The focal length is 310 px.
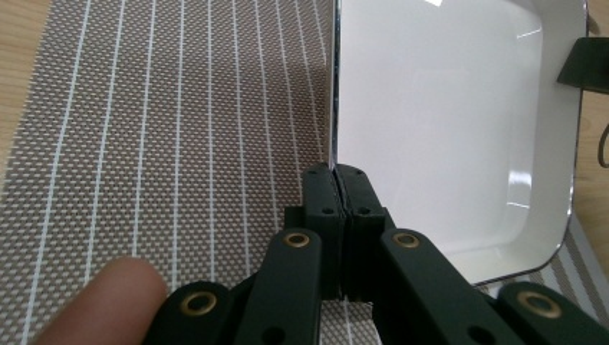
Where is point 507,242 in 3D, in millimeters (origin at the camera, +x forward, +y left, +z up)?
(170, -112, -38)

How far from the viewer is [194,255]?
0.112m

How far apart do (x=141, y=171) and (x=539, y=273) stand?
0.692 ft

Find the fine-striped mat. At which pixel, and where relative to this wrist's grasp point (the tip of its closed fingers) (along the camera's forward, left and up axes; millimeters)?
(165,128), offset (13, 66, 25)

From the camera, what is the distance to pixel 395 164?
14.1 centimetres

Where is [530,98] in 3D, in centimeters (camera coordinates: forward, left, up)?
(17.7, -13.0, 4.3)

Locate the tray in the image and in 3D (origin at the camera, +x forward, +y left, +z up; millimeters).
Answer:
(453, 128), at (162, -77, 23)

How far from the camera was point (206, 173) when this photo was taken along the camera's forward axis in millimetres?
125

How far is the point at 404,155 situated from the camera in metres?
0.144

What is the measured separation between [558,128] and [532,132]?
0.012m

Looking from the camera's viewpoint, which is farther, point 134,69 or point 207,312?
point 134,69

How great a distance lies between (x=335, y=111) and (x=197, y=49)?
3.34 inches

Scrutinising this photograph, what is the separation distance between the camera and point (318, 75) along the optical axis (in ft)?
0.560

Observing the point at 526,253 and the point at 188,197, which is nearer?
the point at 188,197

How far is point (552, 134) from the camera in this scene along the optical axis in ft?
0.573

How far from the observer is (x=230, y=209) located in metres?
0.123

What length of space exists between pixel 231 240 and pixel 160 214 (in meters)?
0.028

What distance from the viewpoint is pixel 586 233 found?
208 mm

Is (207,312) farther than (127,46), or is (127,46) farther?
(127,46)
